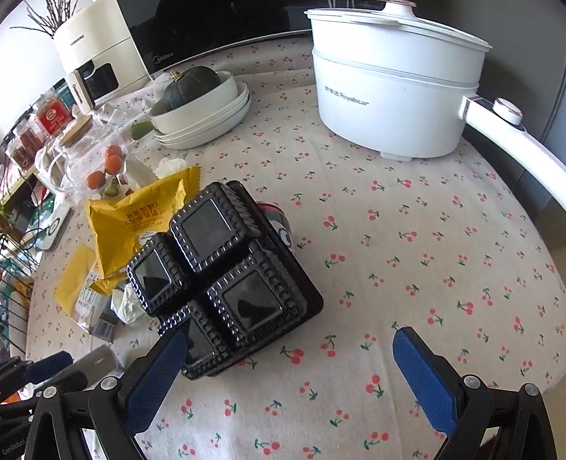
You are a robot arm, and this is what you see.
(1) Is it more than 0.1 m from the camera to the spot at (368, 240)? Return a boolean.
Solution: True
